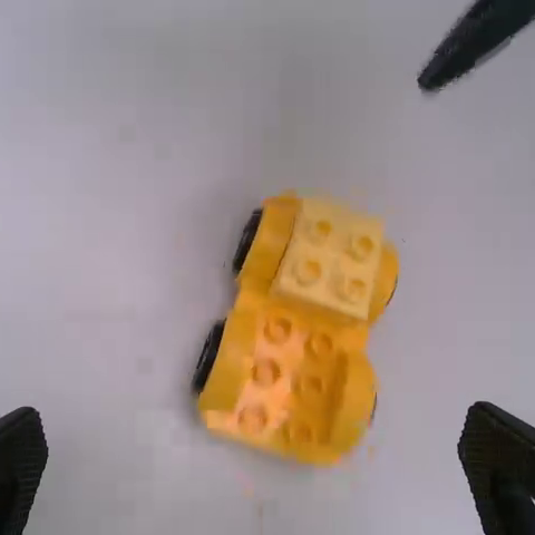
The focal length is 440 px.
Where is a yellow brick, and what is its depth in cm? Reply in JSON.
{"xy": [328, 268], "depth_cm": 14.7}
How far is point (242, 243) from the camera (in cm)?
17.3
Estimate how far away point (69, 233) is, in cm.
16.9
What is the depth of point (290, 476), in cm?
15.9
